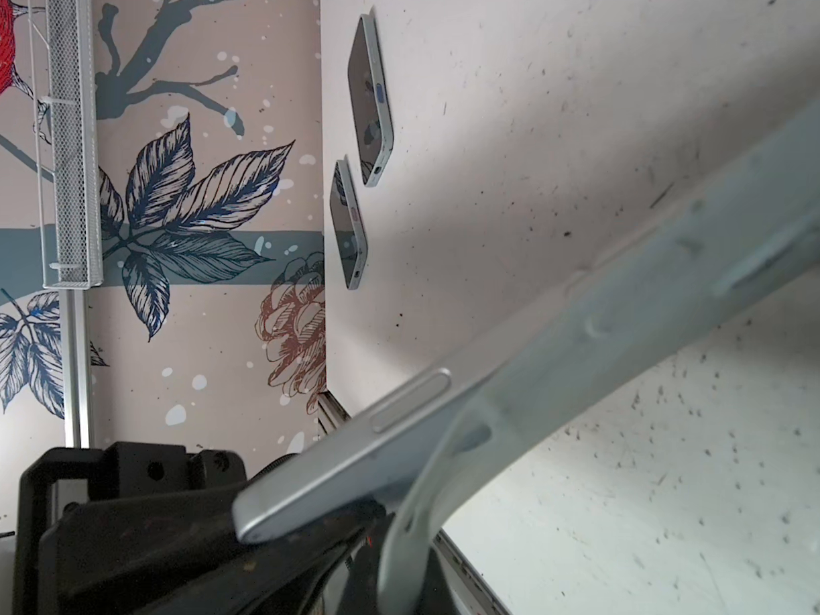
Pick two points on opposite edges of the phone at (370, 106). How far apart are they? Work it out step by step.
Real size ≈ 15.3 cm
Opposite edges: (359, 20), (379, 175)
Apparent size = √((379 - 359)² + (175 - 20)²) = 156 px
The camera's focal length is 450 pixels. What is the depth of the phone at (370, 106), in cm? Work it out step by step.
Distance from the camera = focal length × real size / apparent size = 450 × 15.3 / 156 = 44.1 cm
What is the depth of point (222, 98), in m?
0.721
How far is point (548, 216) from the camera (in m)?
0.216
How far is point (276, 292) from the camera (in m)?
0.773
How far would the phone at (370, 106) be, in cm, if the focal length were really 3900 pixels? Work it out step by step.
Distance from the camera = focal length × real size / apparent size = 3900 × 15.3 / 156 = 382.5 cm
